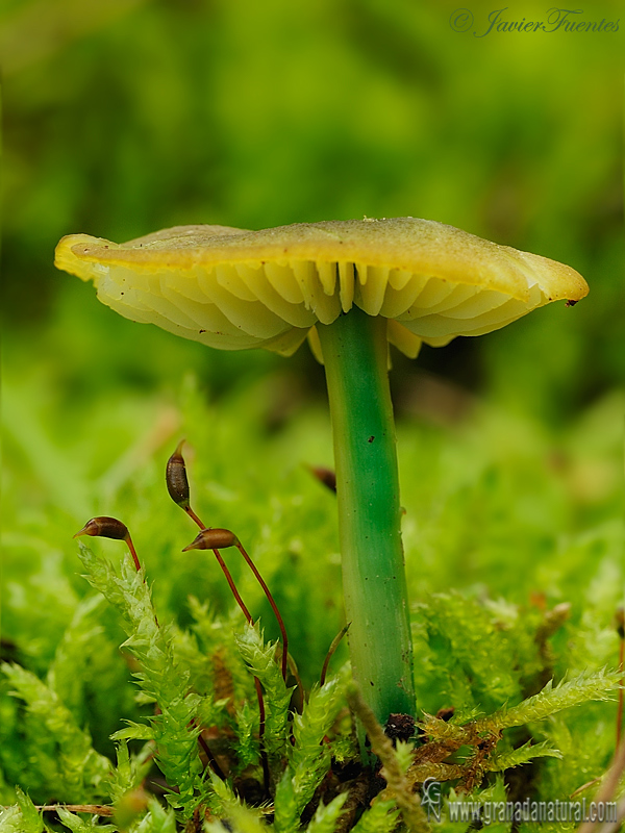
* **length of the green mushroom stem:** 2.1 cm
* **approx. length of the yellow mushroom cap:** 2.5 cm
* **sensor-to-yellow mushroom cap distance:** 5.5 cm
